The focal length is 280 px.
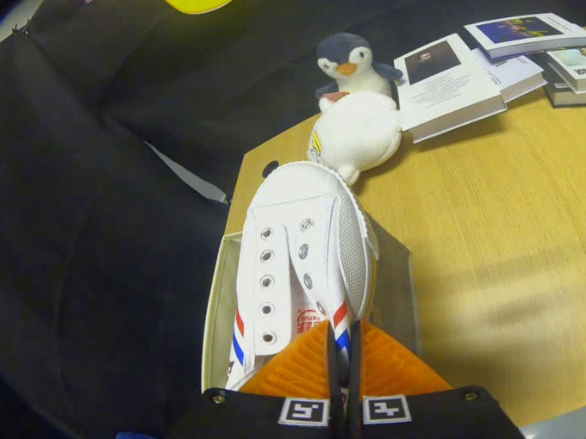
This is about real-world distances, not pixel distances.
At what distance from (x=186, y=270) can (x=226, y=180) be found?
44.3 centimetres

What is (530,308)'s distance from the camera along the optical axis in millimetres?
219

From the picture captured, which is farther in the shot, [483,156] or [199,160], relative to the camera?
[199,160]

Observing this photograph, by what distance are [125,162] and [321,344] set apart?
989mm

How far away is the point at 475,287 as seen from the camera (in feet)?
0.92

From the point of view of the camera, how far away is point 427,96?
0.38 meters

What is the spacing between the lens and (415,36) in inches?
20.78

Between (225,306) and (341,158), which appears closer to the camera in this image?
(225,306)

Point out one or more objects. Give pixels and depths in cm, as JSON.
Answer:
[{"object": "plush penguin", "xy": [354, 108], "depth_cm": 42.2}, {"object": "storage box", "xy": [215, 306], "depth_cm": 31.3}, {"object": "grey panel", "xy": [394, 280], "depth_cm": 28.3}, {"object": "wooden table", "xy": [561, 236], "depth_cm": 22.1}, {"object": "white canvas shoe", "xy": [301, 254], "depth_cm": 15.3}]

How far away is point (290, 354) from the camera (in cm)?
11.0

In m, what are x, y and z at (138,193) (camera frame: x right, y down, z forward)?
(-0.534, -0.096, 0.862)

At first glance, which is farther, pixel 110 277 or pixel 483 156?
pixel 110 277

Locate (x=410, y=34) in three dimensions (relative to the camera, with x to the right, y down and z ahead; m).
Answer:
(0.272, -0.548, 0.525)

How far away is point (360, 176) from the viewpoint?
49.5 centimetres

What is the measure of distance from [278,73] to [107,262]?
806 millimetres

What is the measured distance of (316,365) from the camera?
0.330ft

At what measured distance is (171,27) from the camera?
1.805 ft

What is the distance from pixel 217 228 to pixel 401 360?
1.01m
